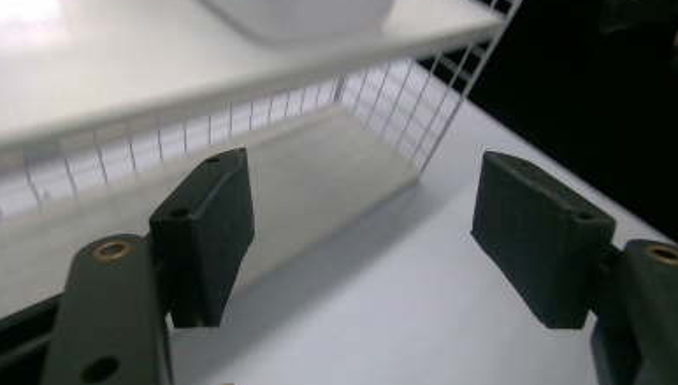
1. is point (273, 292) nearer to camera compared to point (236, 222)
No.
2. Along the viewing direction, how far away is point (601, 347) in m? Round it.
0.07m.
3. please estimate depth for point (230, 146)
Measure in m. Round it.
0.40m.
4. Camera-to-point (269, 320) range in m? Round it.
0.30m.
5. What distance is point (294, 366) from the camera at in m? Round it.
0.29m.
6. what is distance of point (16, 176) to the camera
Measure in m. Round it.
0.32m.
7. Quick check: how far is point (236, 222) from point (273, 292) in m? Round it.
0.24m.
